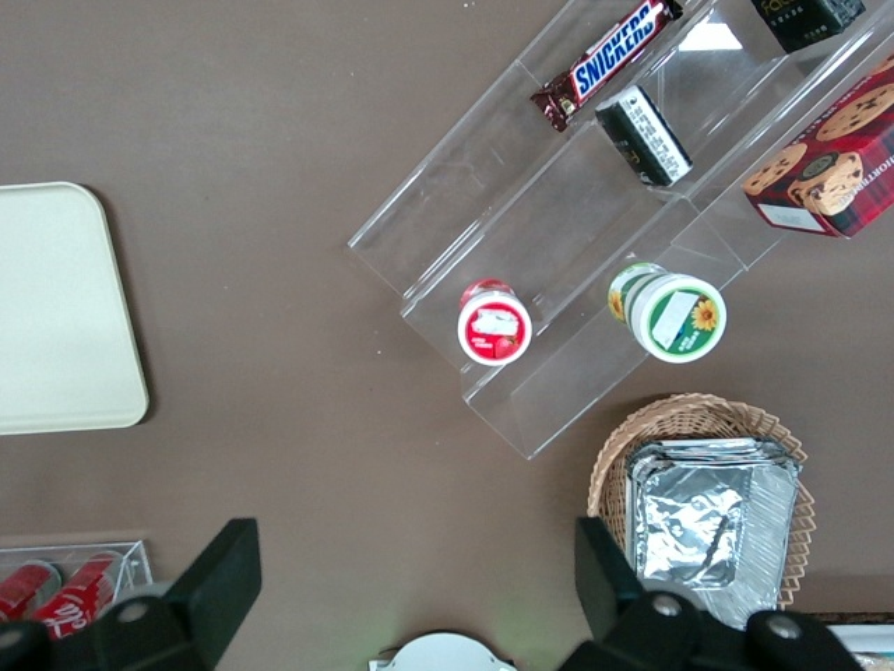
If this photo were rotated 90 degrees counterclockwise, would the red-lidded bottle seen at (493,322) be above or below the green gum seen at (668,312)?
Below
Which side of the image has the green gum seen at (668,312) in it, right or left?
Right
